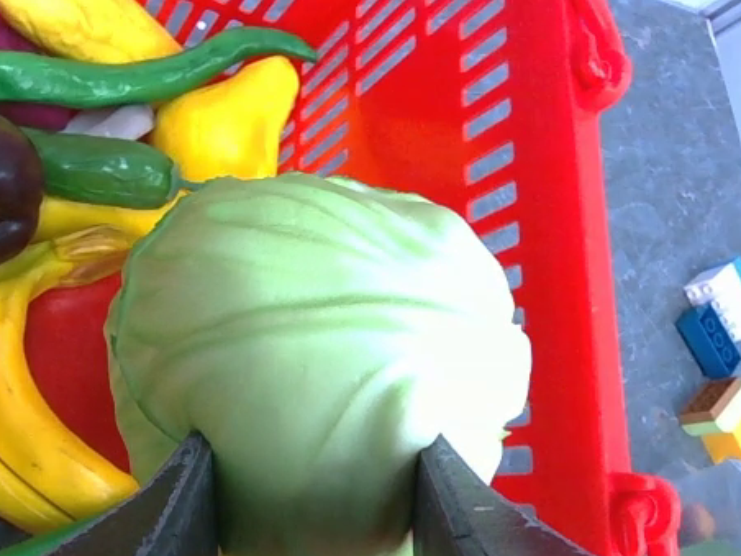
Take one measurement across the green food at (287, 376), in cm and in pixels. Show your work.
True span ≈ 8.5 cm
Opposite edges: (115, 300), (494, 469)
Span in pixels = √((494 - 115)² + (469 - 300)²) = 415 px
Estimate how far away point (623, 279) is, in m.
0.616
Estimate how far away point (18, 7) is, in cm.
31.4
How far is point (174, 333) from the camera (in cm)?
13.5
